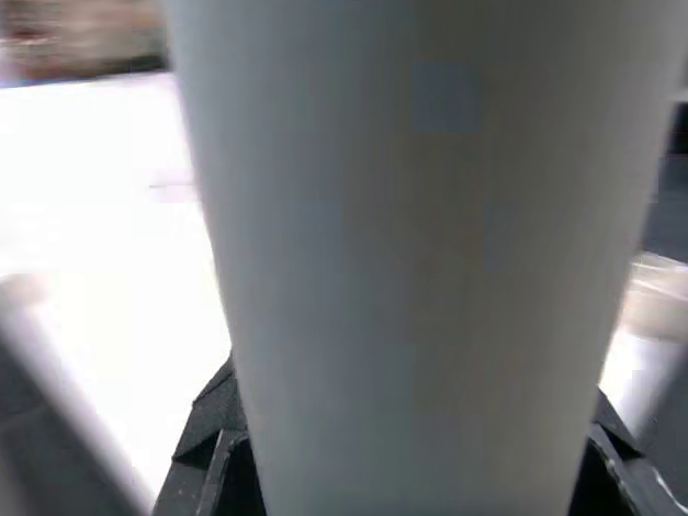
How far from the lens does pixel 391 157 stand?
4.3 cm

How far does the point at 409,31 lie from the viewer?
1.52 inches

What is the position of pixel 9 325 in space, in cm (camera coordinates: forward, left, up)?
(28.9, 21.7, -4.4)

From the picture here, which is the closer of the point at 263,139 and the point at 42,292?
the point at 263,139

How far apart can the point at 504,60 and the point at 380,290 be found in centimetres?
2.5

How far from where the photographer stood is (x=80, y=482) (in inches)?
7.22

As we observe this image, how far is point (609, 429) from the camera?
6.9 centimetres

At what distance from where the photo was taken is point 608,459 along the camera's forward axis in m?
0.065

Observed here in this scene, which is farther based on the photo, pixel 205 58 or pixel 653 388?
pixel 653 388

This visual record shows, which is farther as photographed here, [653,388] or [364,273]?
[653,388]

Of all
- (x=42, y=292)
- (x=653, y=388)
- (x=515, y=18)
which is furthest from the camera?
(x=42, y=292)

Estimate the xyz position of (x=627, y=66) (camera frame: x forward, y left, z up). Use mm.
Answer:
(41, -27, 18)

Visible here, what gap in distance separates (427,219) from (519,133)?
0.012 m

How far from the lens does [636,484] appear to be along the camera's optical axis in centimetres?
6.2

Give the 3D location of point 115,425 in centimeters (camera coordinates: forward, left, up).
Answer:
(21.2, 10.8, -7.9)

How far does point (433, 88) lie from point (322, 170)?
13mm

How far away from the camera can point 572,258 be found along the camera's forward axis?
0.048 meters

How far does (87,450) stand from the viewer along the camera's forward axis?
7.79 inches

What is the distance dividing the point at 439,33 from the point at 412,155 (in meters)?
0.011

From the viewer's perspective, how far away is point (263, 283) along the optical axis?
53 millimetres

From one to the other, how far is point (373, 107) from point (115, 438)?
218 mm

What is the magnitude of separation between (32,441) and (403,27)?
246 millimetres

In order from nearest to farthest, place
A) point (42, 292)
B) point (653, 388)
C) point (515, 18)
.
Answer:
point (515, 18) < point (653, 388) < point (42, 292)
